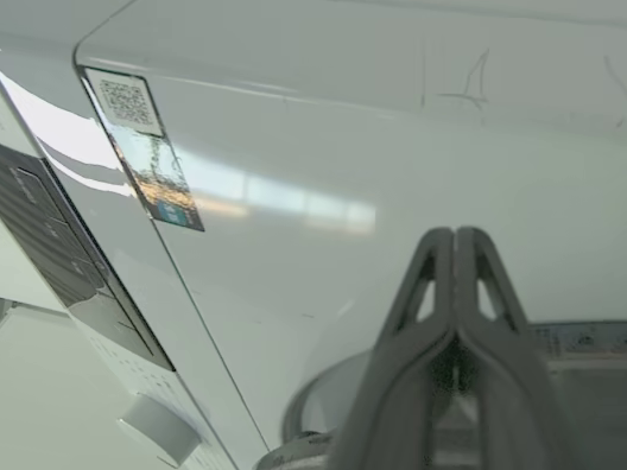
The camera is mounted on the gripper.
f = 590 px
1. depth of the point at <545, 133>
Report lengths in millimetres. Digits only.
142
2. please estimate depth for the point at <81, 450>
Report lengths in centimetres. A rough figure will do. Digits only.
158
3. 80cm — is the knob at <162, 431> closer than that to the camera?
yes
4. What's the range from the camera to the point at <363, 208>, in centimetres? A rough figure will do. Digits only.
19
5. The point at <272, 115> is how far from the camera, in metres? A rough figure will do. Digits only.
0.18
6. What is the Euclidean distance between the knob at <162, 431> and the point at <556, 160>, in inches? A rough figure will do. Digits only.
14
